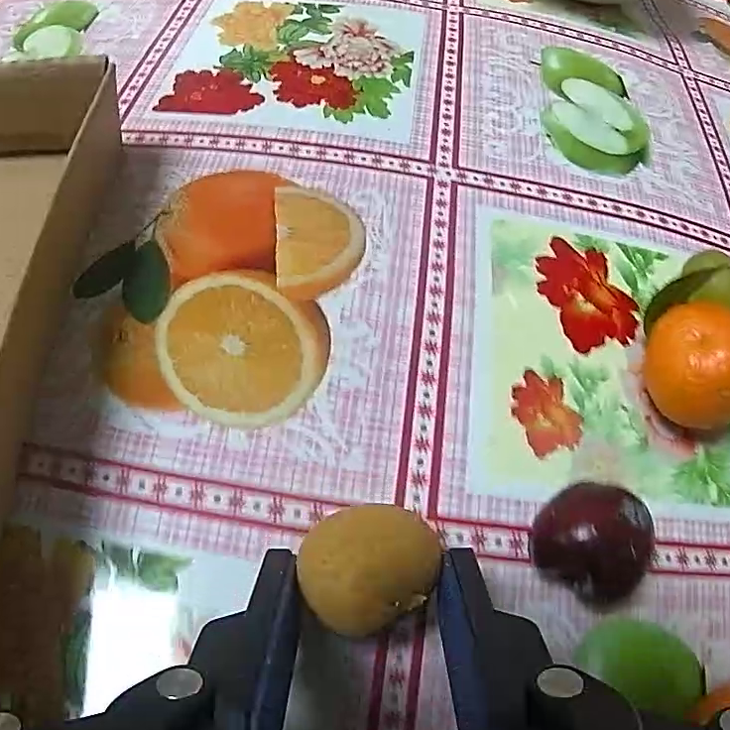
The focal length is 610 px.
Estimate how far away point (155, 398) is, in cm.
14.8
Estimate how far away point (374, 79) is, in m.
0.21
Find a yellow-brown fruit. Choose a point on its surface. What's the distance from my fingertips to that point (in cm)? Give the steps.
Where the fingertips would meet: pixel (367, 569), depth: about 13.1 cm
Yellow-brown fruit: pixel (362, 587), depth: about 10.8 cm
Forward = object depth - fingertip depth = 10.8 - 13.1 = -2.3 cm
Right of the fingertips: about -0.1 cm
Down from the fingertips: about -0.2 cm
Distance = sqrt(forward^2 + right^2 + down^2) = sqrt((-2.3)^2 + (-0.1)^2 + (-0.2)^2) = 2.3 cm
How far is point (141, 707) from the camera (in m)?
0.07
